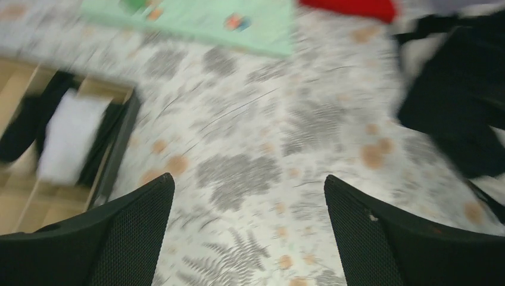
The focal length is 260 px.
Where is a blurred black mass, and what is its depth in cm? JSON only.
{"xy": [461, 113], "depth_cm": 24.1}
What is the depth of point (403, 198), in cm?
44.6
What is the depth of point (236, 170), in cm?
39.4
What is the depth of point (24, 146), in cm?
28.4
